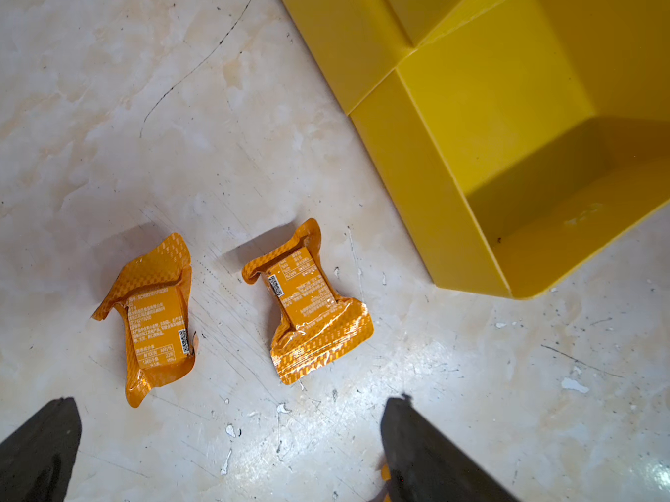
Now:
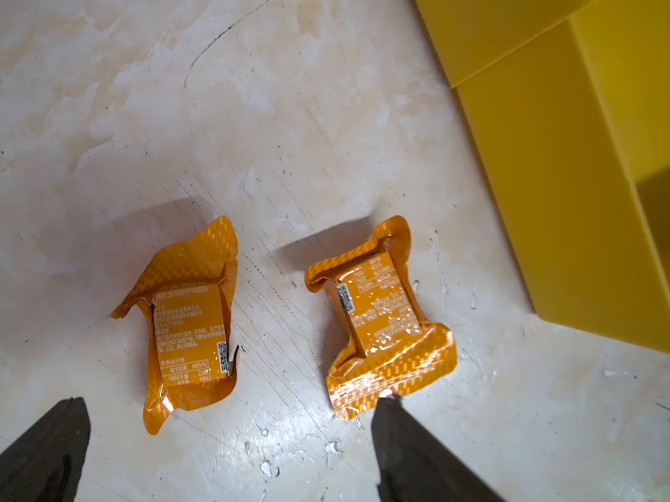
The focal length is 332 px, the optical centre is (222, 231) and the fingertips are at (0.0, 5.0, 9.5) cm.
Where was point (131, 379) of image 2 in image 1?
[115, 369]
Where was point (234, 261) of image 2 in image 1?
[188, 267]
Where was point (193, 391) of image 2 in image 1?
[163, 371]
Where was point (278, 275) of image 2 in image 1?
[226, 275]
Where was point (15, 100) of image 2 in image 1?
[9, 161]
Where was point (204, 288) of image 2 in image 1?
[165, 290]
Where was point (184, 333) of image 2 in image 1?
[152, 326]
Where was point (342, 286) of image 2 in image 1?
[272, 276]
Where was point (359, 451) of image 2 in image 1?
[303, 409]
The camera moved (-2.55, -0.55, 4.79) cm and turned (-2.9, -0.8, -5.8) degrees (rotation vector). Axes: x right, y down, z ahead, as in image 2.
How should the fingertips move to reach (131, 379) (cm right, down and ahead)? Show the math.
Same point in image 1: (115, 369)
Lens distortion: small
Without the rotation = (115, 369) rotated by (2.9, 0.8, 5.8) degrees = (110, 338)
Disparity in y = 338 - 379 = -41 px
Pixels from centre = 338 - 231 = 107 px
Depth = (focal length × move down - pixels from centre × move ahead) / disparity = (332 × (-0.55) - 107 × 4.79) / (-41) = (-182.6 - 512.53) / (-41) = -695.13 / (-41) = 17.0 cm
Right of the camera ≈ -4.7 cm
Down from the camera ≈ 7.1 cm
Offset = (right, down, depth) - fingertips = (-4.7, 7.1, 17.0) - (0.0, 5.0, 9.5) = (-4.7, 2.1, 7.5) cm
Would the fingertips close on that exact spot? no
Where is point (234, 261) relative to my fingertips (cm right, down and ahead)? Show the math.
Same point in image 1: (188, 267)
Lens distortion: small
Without the rotation = (188, 267) rotated by (2.9, 0.8, 5.8) degrees = (190, 247)
Disparity in x = 190 - 234 = -44 px
Pixels from centre = 190 - 222 = -32 px
Depth = (focal length × move right - pixels from centre × move ahead) / disparity = (332 × (-2.55) - (-32) × 4.79) / (-44) = (-846.6 - (-153.28)) / (-44) = -693.32 / (-44) = 15.8 cm
Right of the camera = (x - centre x) × depth / focal length = (234 - 222) × 15.8 / 332 = 0.6 cm
Down from the camera = (y - centre y) × depth / focal length = (261 - 231) × 15.8 / 332 = 1.4 cm
Offset = (right, down, depth) - fingertips = (0.6, 1.4, 15.8) - (0.0, 5.0, 9.5) = (0.6, -3.6, 6.3) cm
Would the fingertips close on that exact spot? no
